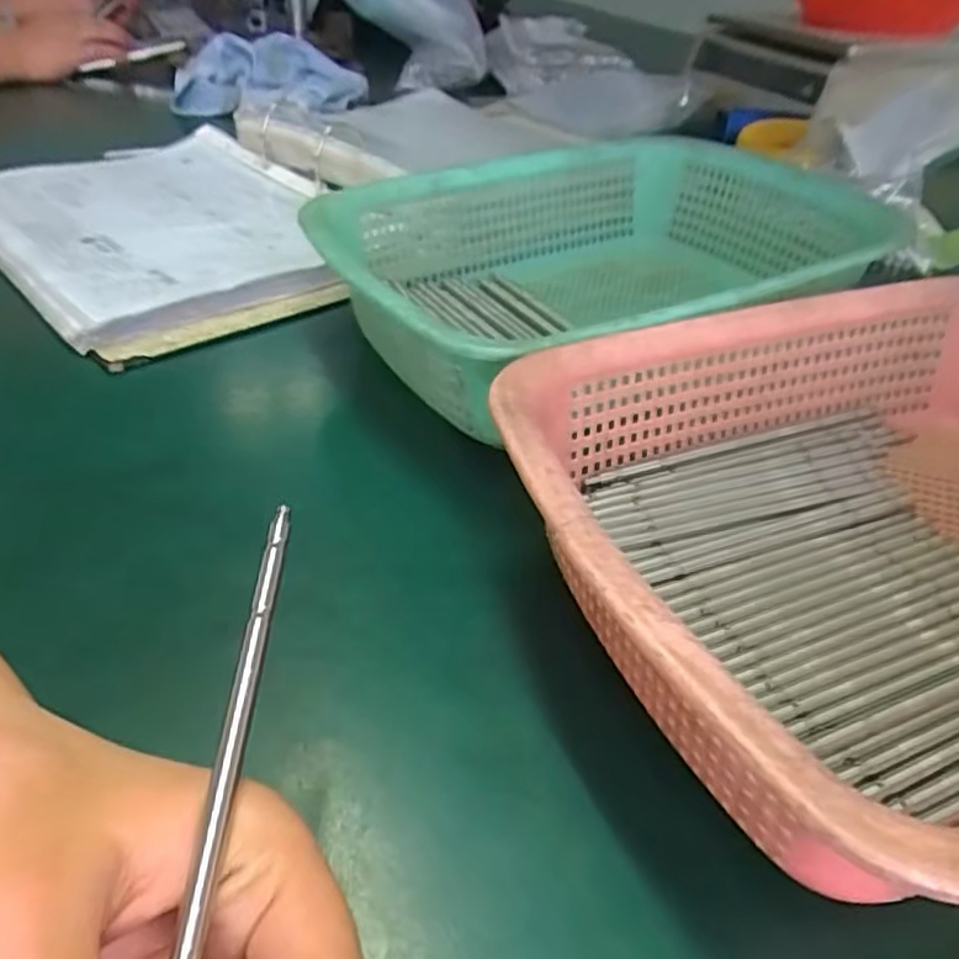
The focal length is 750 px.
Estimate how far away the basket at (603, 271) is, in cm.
43.9
